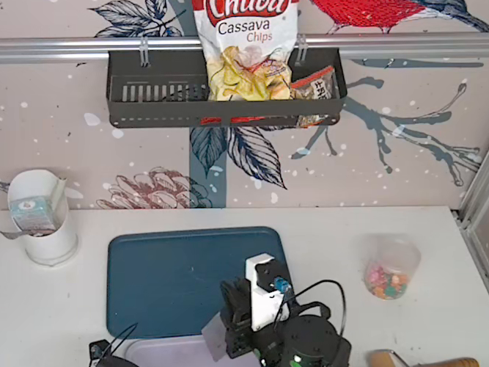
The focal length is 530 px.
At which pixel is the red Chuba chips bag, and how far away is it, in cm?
(245, 4), 80.6 cm
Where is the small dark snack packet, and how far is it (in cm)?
(321, 84), 87.1 cm
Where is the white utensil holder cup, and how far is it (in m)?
(56, 248), 1.121 m
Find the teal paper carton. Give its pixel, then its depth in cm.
(33, 213), 106.2 cm
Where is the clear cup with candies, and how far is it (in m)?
(390, 264), 1.038 m
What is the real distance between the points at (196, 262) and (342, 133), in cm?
41.7
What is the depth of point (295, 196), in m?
1.247
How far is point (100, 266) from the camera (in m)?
1.134
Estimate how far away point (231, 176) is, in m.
1.206
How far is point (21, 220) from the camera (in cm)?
107.2
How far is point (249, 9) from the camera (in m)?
0.810
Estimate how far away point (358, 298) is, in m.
1.081
